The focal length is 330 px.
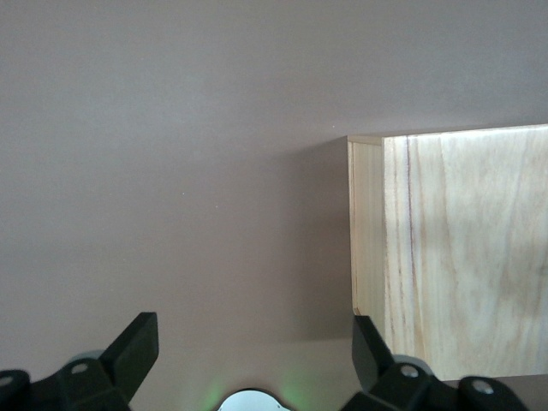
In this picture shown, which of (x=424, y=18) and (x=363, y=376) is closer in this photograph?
(x=363, y=376)

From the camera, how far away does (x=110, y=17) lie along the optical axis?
55.3cm

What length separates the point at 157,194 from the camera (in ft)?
2.035

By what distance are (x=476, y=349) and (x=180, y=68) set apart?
2.072ft

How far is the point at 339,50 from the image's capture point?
0.564m

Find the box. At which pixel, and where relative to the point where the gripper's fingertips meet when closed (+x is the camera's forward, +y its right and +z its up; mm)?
(453, 248), offset (255, 235, 12)

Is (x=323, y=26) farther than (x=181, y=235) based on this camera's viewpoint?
No

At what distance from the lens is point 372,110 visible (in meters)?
0.586

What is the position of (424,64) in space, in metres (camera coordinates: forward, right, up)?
(0.568, 0.255, 0.250)

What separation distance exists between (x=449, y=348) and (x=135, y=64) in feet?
2.176

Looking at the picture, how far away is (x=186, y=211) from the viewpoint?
0.627 metres

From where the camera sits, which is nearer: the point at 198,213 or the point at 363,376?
the point at 363,376

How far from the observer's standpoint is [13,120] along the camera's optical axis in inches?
23.23

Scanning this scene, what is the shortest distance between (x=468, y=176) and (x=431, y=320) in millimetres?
195

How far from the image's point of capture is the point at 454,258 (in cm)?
42.2

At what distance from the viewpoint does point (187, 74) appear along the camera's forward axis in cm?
57.3

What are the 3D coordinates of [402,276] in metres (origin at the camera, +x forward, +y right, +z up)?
(0.427, 0.162, -0.088)

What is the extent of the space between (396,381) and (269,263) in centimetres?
55.3
